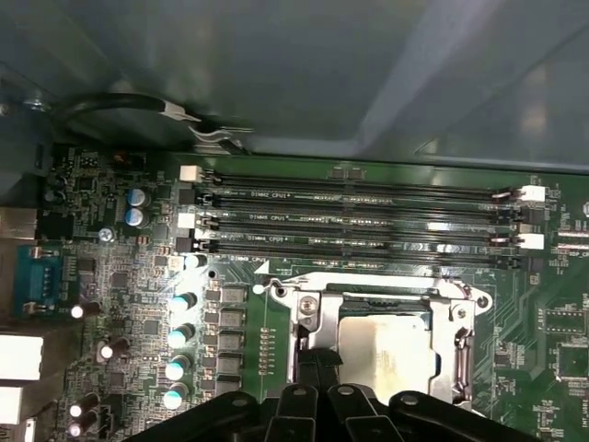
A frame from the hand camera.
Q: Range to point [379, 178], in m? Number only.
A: 0.171
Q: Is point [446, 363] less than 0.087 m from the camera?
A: No
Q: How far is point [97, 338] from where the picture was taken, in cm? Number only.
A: 16.7
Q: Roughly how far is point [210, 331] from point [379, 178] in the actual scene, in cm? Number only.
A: 10.6
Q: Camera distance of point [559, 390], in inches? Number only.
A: 6.6
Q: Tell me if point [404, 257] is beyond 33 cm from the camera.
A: No
